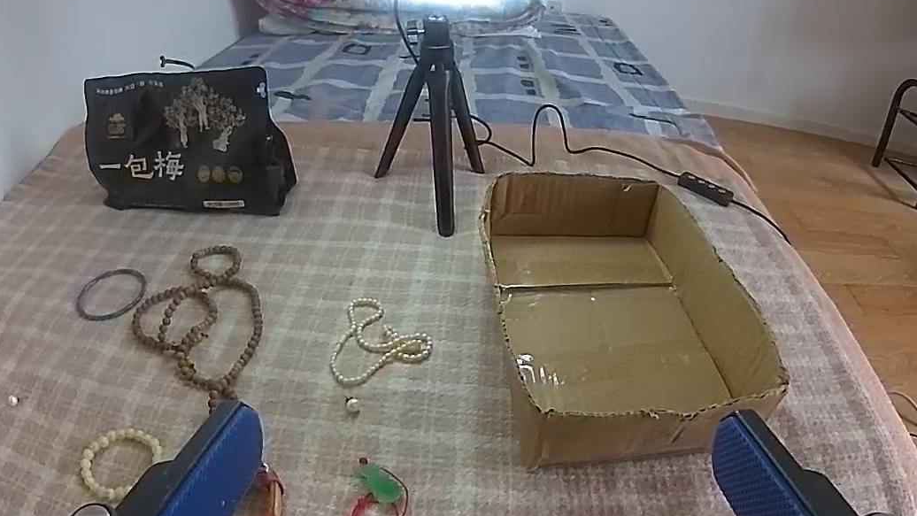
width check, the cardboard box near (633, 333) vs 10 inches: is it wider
no
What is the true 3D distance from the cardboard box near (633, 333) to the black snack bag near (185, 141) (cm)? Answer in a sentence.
The Euclidean distance from the cardboard box near (633, 333) to the black snack bag near (185, 141) measures 45.9 centimeters.
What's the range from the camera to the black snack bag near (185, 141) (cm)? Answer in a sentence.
Measured from the camera, the black snack bag near (185, 141) is 48.6 centimeters away.
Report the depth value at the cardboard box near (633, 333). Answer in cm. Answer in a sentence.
The estimated depth of the cardboard box near (633, 333) from the camera is 40.2 centimeters.
